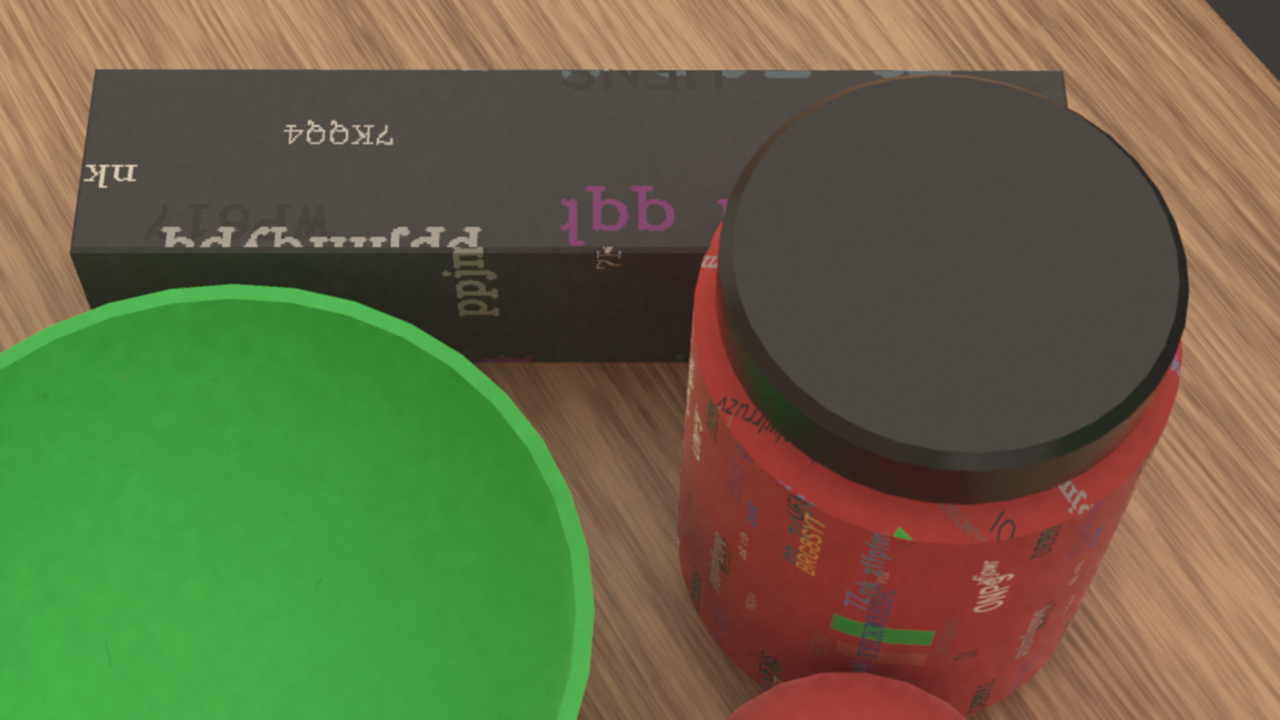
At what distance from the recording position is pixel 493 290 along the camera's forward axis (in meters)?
0.419

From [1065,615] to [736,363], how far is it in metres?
0.090

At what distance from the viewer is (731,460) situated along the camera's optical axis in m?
0.347

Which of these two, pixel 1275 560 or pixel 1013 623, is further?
pixel 1275 560

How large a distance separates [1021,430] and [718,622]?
0.098 meters

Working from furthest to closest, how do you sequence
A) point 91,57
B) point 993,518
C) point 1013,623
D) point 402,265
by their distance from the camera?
1. point 91,57
2. point 402,265
3. point 1013,623
4. point 993,518

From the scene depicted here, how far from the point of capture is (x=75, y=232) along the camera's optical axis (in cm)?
40.7

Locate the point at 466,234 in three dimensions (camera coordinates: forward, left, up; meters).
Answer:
(0.409, 0.032, 0.023)

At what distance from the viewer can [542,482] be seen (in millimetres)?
374

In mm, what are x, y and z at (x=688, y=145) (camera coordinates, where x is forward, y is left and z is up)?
(420, -9, 41)

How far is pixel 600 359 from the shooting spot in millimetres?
442

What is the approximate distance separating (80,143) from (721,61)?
140 mm

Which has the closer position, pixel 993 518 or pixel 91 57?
pixel 993 518

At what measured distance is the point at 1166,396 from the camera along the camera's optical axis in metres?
0.344

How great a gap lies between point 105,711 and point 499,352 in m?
0.103

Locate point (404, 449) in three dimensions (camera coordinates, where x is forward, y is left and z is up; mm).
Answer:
(405, 43, -17)

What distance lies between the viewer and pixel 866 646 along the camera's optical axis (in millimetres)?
369

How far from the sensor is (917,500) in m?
0.327

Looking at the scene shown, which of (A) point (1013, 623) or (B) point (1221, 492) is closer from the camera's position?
(A) point (1013, 623)

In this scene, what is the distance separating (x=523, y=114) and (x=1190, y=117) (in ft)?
0.502

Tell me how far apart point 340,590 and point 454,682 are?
0.099 ft

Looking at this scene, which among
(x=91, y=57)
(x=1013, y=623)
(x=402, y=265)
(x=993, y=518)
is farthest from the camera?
(x=91, y=57)

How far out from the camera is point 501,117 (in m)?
0.422
